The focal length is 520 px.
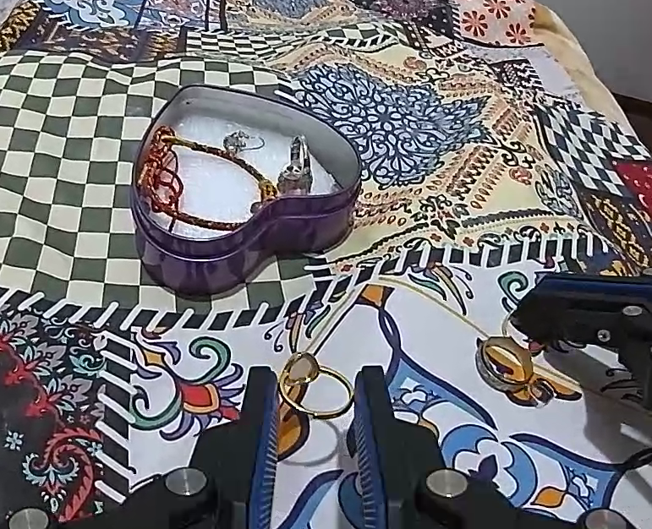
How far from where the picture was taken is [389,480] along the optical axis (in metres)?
0.080

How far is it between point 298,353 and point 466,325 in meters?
0.061

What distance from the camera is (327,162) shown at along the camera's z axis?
23.7cm

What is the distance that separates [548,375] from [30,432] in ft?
0.578

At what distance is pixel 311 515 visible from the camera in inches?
4.98

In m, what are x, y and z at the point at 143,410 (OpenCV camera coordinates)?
(-0.061, 0.049, 0.163)

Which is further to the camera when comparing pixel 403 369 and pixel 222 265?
pixel 222 265

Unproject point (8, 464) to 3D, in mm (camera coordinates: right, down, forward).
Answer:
(-97, 62, 129)

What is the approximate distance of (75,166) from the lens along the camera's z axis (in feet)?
0.756

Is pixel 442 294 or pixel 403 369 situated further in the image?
pixel 442 294

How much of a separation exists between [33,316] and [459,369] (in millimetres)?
151

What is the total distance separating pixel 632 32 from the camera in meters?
1.607

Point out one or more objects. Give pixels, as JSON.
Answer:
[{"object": "red-gold braided cord", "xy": [183, 191]}]

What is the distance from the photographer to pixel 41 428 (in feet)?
0.459

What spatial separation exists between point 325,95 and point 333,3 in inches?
15.20

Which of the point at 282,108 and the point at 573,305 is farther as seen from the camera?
the point at 282,108

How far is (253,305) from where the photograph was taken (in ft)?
0.681

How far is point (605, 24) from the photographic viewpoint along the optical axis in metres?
1.572
